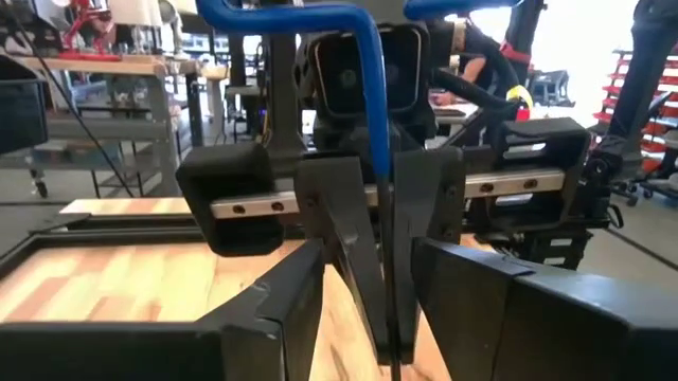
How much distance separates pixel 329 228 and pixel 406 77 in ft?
0.255

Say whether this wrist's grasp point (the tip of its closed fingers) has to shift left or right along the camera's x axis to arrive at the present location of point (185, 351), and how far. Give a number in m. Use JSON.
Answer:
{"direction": "left", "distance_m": 0.026}

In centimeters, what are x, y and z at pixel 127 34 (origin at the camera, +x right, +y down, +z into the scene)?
(-114.8, -85.6, 182.0)

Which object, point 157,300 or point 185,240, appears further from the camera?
point 185,240

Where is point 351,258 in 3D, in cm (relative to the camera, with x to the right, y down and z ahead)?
(0.3, 2.4, 12.7)

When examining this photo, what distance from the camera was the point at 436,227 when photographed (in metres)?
0.150

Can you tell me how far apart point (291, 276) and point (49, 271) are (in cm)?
56.1

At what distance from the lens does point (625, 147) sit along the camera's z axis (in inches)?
24.85

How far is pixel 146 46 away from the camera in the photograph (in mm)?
1868

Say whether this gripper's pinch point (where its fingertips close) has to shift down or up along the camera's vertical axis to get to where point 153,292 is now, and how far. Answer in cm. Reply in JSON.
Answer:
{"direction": "down", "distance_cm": 10.9}

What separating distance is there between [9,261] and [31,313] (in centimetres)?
12.7

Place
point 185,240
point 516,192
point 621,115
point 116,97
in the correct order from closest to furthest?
point 516,192 → point 185,240 → point 621,115 → point 116,97

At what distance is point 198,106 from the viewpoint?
2445 mm

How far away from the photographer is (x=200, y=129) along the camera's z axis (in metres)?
2.526

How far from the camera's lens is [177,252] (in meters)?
0.526

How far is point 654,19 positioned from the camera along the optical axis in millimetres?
579

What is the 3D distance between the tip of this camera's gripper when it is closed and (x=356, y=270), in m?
0.017

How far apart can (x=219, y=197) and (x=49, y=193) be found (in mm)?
3132

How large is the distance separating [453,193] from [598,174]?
0.673 meters

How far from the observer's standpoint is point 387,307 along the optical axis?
113 mm

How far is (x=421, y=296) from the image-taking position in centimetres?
10.5

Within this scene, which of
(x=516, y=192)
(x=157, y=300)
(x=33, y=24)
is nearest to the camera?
(x=516, y=192)

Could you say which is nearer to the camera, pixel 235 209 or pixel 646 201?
pixel 235 209

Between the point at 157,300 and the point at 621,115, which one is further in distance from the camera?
the point at 621,115

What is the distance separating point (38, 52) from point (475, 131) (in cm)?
224.7

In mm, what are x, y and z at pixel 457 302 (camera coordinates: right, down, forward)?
(27, 25, 79)

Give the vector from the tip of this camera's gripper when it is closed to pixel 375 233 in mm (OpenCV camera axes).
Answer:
(4, -3, 30)
